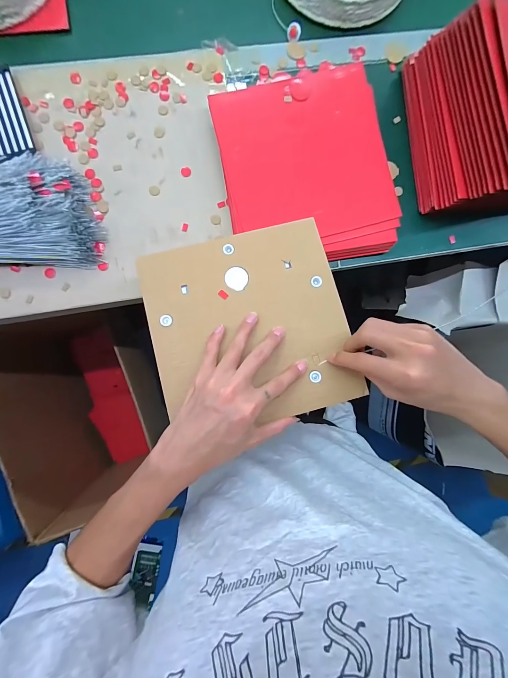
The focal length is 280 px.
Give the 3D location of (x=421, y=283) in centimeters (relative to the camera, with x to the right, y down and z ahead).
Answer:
(36.4, -12.1, 59.9)

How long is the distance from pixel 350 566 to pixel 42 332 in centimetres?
98.7

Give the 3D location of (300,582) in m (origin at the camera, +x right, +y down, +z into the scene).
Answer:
(0.031, 0.163, 0.185)

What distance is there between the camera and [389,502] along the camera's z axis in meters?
0.251

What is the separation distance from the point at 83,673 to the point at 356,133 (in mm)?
632

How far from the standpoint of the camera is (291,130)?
0.384m

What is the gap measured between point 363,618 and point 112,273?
42.7 centimetres

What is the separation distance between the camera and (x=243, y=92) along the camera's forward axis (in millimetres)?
380

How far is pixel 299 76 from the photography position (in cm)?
38.8

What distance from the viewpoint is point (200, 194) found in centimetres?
40.0

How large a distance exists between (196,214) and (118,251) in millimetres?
122

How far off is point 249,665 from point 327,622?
48 mm

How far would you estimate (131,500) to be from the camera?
266mm

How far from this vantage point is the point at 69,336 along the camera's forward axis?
94.7cm

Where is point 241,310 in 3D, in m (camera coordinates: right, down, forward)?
(-0.015, -0.033, 0.319)

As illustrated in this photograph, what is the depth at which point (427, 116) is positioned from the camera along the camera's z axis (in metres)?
0.391

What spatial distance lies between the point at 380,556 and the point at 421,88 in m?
0.565

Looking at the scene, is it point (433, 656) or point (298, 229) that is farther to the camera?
point (298, 229)

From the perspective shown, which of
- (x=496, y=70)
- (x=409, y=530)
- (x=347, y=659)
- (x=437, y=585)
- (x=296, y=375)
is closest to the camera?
(x=347, y=659)

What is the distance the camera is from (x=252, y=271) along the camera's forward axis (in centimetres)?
32.5

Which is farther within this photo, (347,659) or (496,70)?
(496,70)

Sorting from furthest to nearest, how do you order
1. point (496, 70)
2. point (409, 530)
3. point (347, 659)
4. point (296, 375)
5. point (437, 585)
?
point (496, 70) > point (296, 375) > point (409, 530) > point (437, 585) > point (347, 659)

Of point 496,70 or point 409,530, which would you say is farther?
point 496,70
